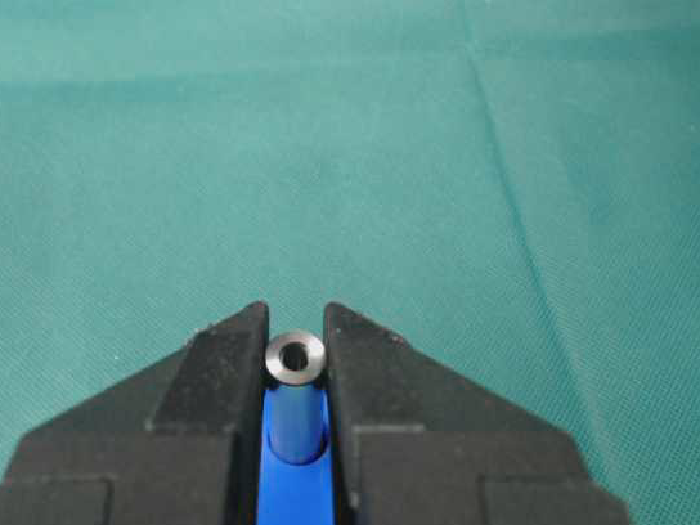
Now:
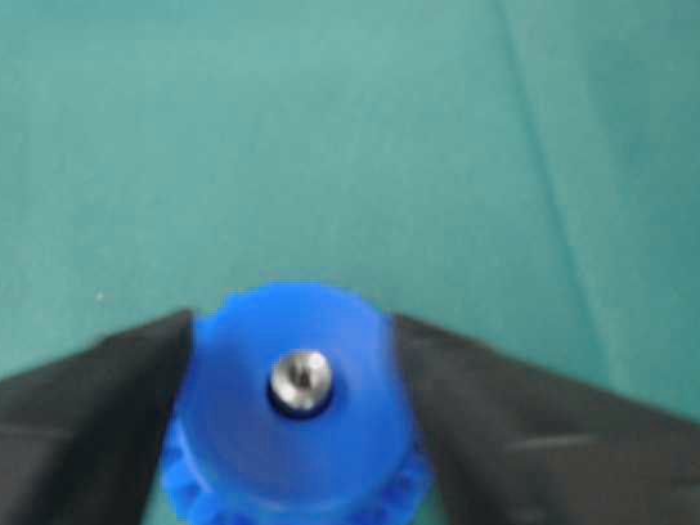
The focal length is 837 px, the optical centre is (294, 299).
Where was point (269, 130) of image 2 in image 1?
[269, 201]
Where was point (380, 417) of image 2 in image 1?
hidden
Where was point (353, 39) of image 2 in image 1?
[344, 116]
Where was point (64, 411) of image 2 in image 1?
on the gripper
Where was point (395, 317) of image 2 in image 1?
moved
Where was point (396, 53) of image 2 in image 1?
[384, 128]
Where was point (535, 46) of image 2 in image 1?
[512, 118]
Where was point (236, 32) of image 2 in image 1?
[236, 112]
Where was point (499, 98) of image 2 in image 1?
[479, 167]
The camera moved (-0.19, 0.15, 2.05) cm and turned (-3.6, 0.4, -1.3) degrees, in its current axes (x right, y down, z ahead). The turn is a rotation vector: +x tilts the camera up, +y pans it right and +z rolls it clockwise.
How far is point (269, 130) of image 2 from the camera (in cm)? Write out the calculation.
Match in image 1: (269, 201)
Lens distortion: small
With the camera's turn undone = (269, 201) rotated by (3.6, -0.4, 1.3) degrees = (266, 147)
Parallax in y = 147 - 130 = 17 px
Pixels from centre = 147 - 299 = -152 px
Depth = (focal length * move down - pixels from centre * move ahead) / parallax = (837 * 0.15 - (-152) * 2.05) / 17 = (125.55 - (-311.6)) / 17 = 437.15 / 17 = 25.7 cm
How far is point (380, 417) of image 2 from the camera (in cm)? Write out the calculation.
Match in image 1: hidden, so can't triangulate
Depth by eye ≈ 16.6 cm
